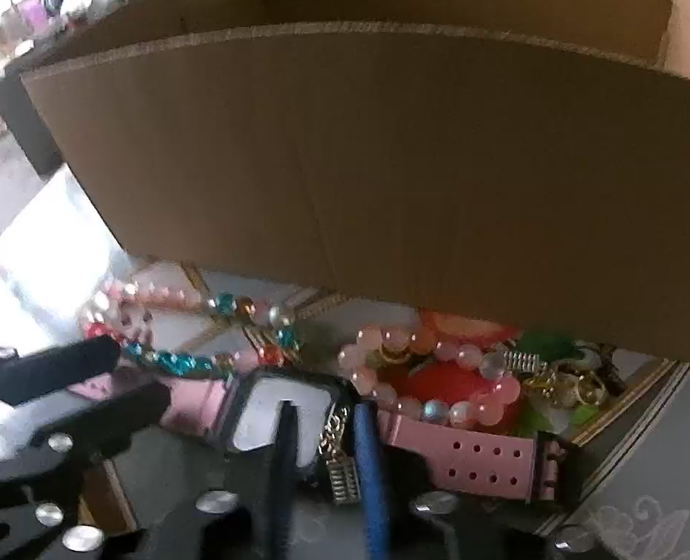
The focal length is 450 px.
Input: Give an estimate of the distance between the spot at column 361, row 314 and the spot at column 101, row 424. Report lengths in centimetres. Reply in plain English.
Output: 10.9 centimeters
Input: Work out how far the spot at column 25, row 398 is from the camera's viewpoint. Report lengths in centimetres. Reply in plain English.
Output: It's about 11.8 centimeters away.
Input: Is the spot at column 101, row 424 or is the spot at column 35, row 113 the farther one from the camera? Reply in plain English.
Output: I think the spot at column 35, row 113.
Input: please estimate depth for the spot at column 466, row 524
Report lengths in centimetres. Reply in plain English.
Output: I'd say 7.0 centimeters.
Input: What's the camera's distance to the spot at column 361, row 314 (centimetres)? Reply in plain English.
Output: Somewhere near 18.2 centimeters.
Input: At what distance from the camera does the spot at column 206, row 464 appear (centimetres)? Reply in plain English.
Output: Roughly 14.9 centimeters from the viewpoint.
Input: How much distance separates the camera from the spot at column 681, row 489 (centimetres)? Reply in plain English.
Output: 11.9 centimeters, roughly.
